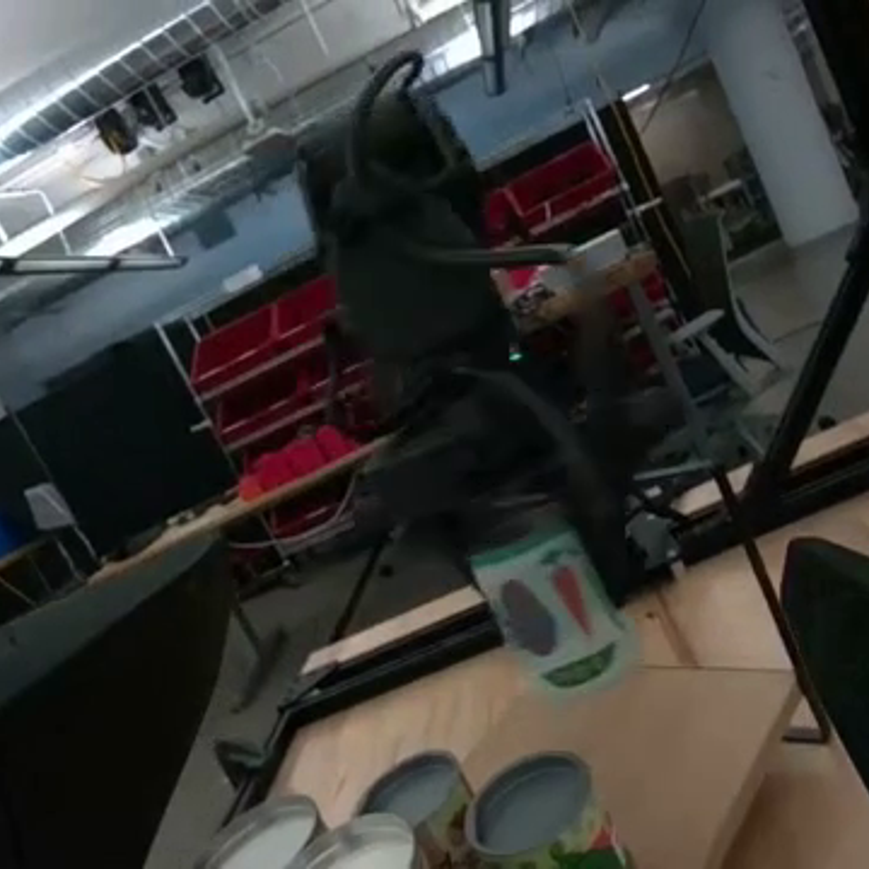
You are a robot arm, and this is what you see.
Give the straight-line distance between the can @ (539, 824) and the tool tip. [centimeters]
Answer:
29.8 centimeters in a straight line.
